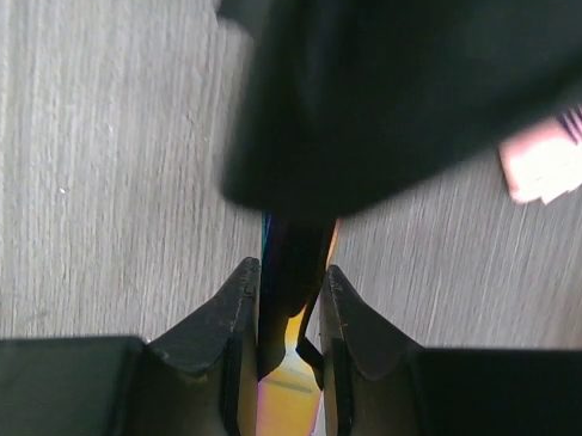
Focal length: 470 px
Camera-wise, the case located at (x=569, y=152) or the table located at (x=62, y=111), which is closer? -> the table
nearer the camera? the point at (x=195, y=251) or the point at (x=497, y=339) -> the point at (x=195, y=251)
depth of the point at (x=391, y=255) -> about 11.2 in
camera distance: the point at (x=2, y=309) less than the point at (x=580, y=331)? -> yep
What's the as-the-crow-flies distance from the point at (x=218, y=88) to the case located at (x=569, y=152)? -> about 8.3 in
